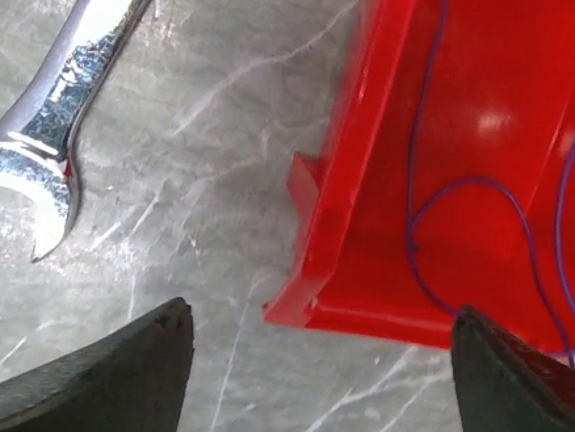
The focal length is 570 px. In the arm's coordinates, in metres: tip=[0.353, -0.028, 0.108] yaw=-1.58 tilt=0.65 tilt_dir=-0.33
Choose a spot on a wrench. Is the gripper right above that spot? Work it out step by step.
Wrench: at (16, 156)
Where the gripper would land: (308, 284)
Offset right in the picture ~ -0.095 m
Offset up in the picture ~ 0.031 m
Picture right, in the arm's axes = (cos(yaw), sin(yaw)) = (cos(-1.58), sin(-1.58)) = (-0.009, -1.000)
Picture up, in the arm's axes = (-sin(yaw), cos(yaw)) = (1.000, -0.009)
Move = offset right * picture right + offset up * picture up = -0.095 * (-0.009, -1.000) + 0.031 * (1.000, -0.009) = (0.032, 0.095) m
Target = tip + move = (0.353, -0.028) + (0.032, 0.095) = (0.385, 0.067) m
Length of the move = sqrt(0.032**2 + 0.095**2) = 0.100 m
Lined up (within 0.02 m)? 0.100 >= 0.02, so no
